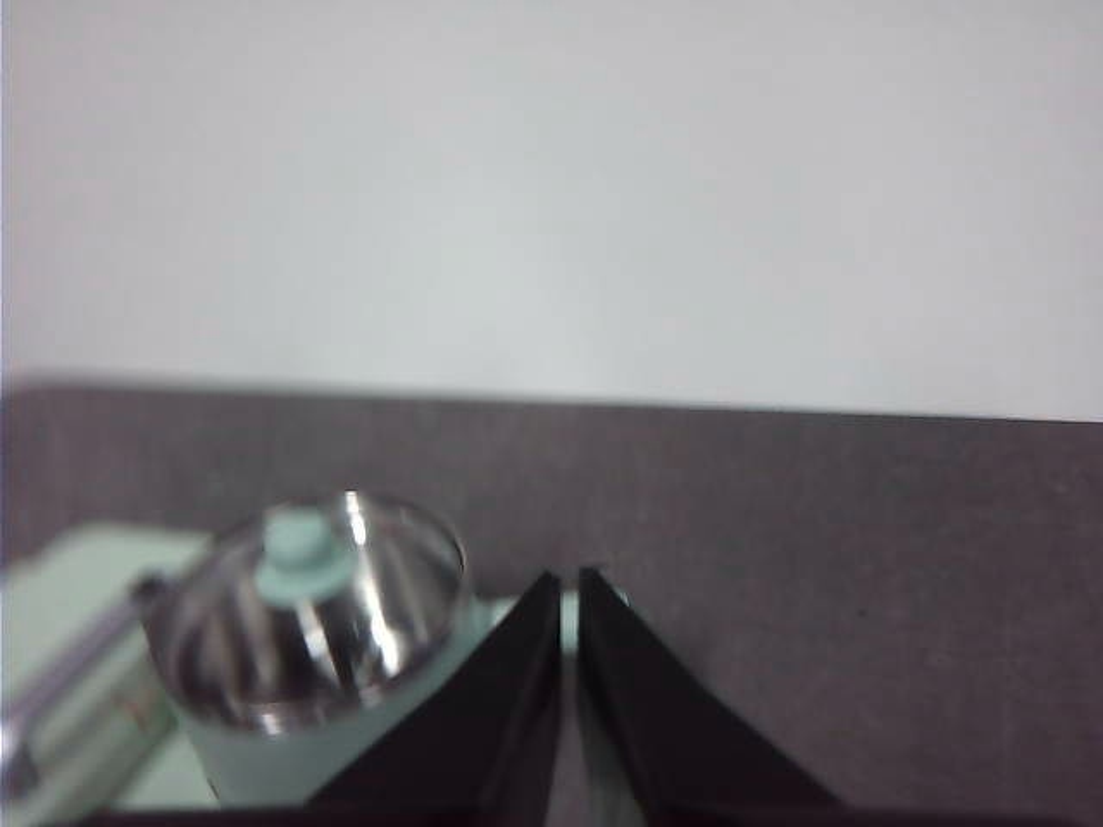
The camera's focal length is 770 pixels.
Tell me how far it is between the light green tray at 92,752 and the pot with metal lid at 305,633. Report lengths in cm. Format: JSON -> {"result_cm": 11.3}
